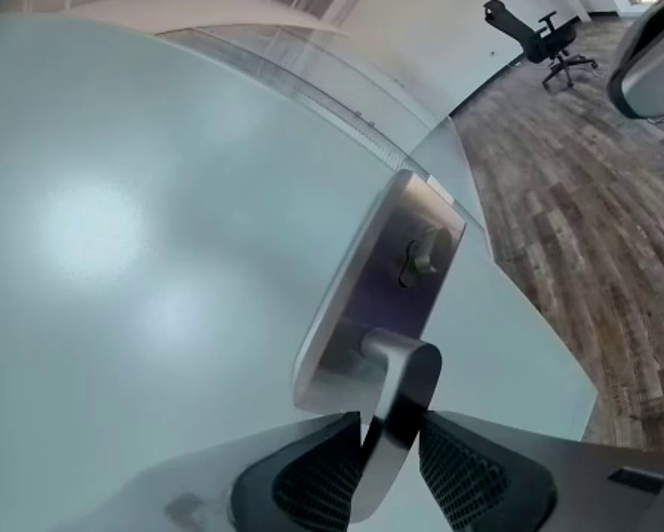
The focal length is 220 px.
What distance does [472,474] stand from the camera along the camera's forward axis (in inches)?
1.64

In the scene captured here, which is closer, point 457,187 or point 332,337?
point 332,337

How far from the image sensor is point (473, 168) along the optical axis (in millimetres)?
2001

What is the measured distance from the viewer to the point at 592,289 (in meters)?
0.58

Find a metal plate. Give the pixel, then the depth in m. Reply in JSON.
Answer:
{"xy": [381, 283], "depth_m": 0.125}

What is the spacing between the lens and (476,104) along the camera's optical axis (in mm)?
2803

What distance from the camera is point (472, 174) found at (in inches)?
77.68

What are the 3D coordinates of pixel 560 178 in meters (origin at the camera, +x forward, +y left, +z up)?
(0.981, -1.442, 0.668)

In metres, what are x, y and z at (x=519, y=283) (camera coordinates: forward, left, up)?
(0.956, -1.018, -0.064)

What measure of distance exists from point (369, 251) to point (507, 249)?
1.48m

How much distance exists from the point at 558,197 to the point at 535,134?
0.94 meters

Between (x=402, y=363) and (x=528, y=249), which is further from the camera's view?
(x=528, y=249)

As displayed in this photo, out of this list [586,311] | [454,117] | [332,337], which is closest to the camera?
[332,337]

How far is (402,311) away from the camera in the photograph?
0.12 m

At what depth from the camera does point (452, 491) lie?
0.05 m

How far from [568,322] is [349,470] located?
3.846 ft

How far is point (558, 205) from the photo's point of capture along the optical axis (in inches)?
36.79

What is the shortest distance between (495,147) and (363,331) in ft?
8.75
